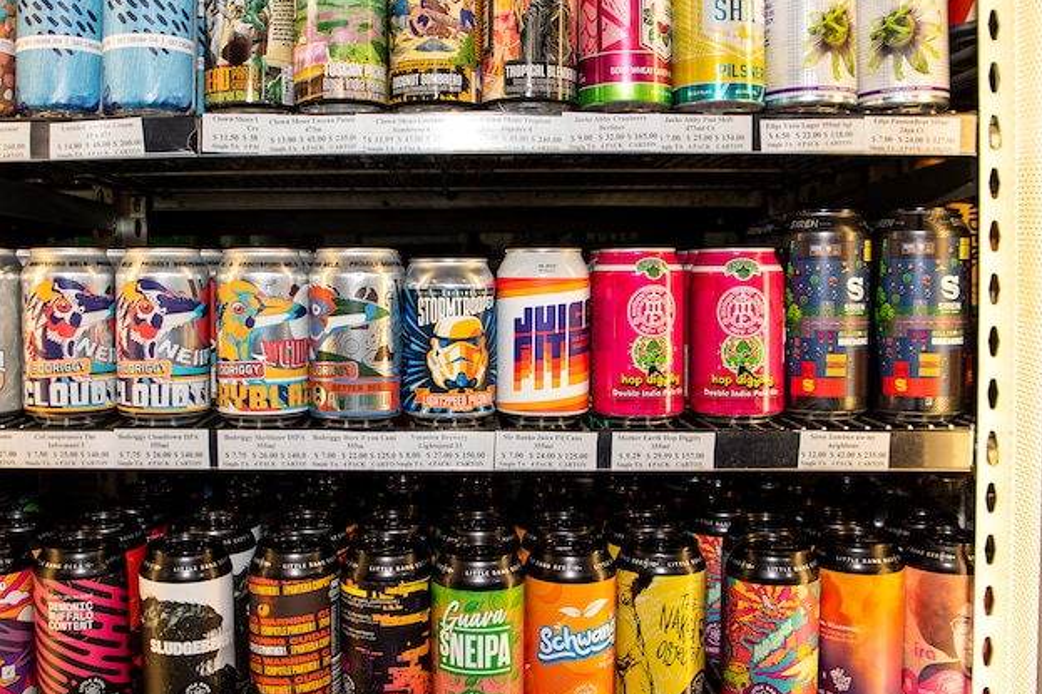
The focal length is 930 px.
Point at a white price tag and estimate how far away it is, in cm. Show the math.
Pixel: (813, 136)
Edges: (761, 136), (868, 136)
Size in the image = 868 - 761 = 107 px
True size ≈ 7.2 cm
Depth = focal length · true size / size in the image = 930 · 7.2 / 107 = 62.6 cm
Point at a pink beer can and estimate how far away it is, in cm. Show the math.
Pixel: (638, 335)
Edges: (638, 250), (639, 422)
Size in the image = √((639 - 638)² + (422 - 250)²) = 172 px
True size ≈ 11.9 cm
Depth = focal length · true size / size in the image = 930 · 11.9 / 172 = 64.3 cm
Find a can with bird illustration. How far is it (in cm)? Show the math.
Pixel: (163, 335)
Edges: (161, 248), (164, 423)
Size in the image = √((164 - 161)² + (423 - 248)²) = 175 px
True size ≈ 12.1 cm
Depth = focal length · true size / size in the image = 930 · 12.1 / 175 = 64.3 cm
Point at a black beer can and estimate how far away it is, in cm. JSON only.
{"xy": [385, 629], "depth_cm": 62.3}
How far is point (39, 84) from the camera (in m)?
0.63
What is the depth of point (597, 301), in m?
0.65
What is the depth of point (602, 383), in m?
0.65
